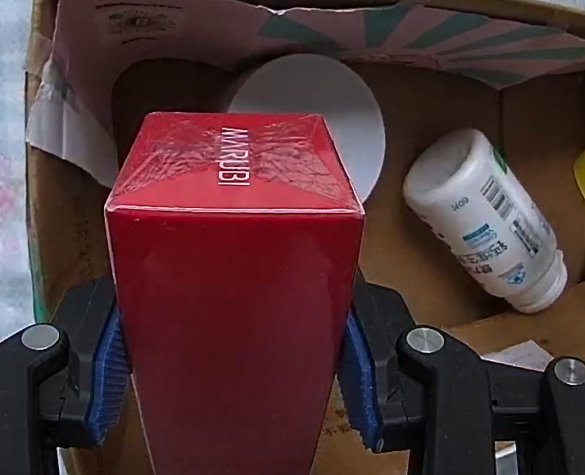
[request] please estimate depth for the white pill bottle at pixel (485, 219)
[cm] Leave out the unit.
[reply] 21.5
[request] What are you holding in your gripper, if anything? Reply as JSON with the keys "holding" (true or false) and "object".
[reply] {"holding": true, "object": "red box"}
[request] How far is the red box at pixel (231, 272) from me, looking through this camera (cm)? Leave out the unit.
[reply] 8.5
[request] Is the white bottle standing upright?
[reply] No, the white bottle is lying on its side.
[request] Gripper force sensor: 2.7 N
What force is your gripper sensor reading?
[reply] 2.7 N
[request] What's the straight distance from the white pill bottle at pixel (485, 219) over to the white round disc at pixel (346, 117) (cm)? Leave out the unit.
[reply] 8.1
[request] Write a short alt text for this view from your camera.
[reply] Items in and above an open cardboard box, seen from a robot gripper's camera.
